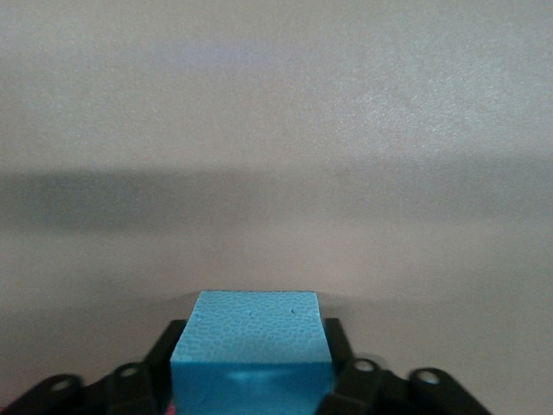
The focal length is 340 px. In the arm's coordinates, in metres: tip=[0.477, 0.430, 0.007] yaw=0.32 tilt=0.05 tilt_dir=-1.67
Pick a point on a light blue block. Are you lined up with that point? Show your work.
Light blue block: at (252, 354)
Where the gripper would land: (256, 330)
Offset right in the picture ≈ 0.002 m
Offset up in the picture ≈ 0.014 m (measured in the arm's xy plane; from this camera angle, the point appears below the landing spot)
Picture right, in the arm's axes = (cos(yaw), sin(yaw)) = (cos(0.32), sin(0.32)) = (0.949, 0.315)
Picture up, in the arm's axes = (-sin(yaw), cos(yaw)) = (-0.315, 0.949)
Move = offset right × picture right + offset up × picture up = 0.002 × (0.949, 0.315) + 0.014 × (-0.315, 0.949) = (-0.003, 0.014) m
Target = tip + move = (0.477, 0.430) + (-0.003, 0.014) = (0.474, 0.444) m
Distance to move = √((-0.003)² + 0.014²) = 0.014 m
Lined up (within 0.02 m)? 0.014 < 0.02, so yes
